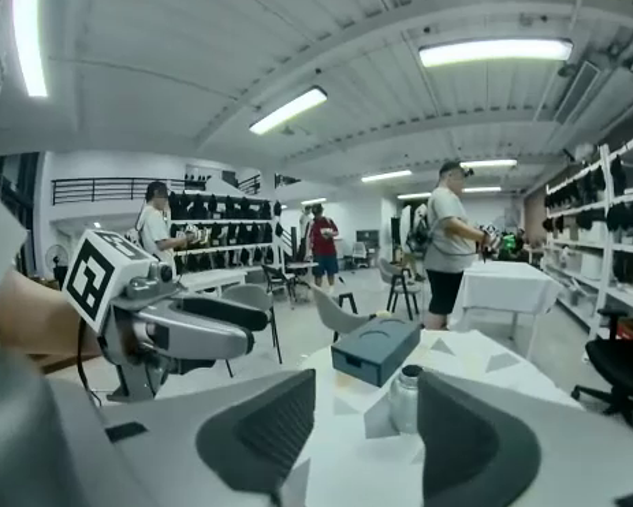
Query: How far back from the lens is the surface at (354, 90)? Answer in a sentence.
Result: Looking through the camera, the surface at (354, 90) is about 219.5 cm away.
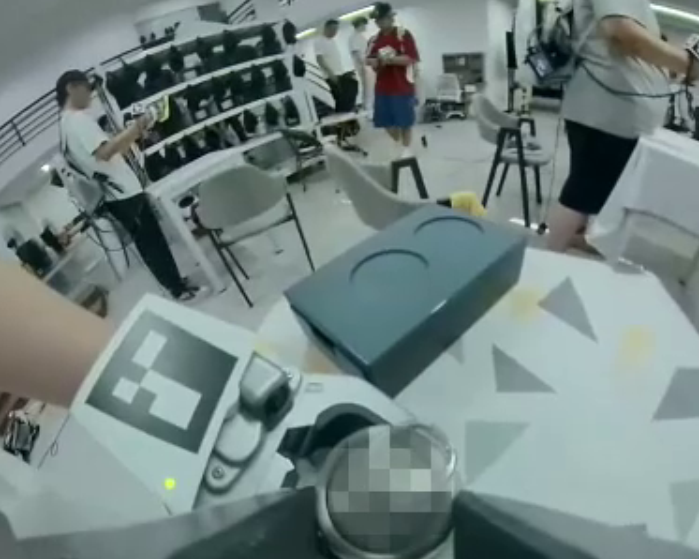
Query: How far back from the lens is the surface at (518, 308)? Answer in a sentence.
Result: Looking through the camera, the surface at (518, 308) is about 29.2 cm away.
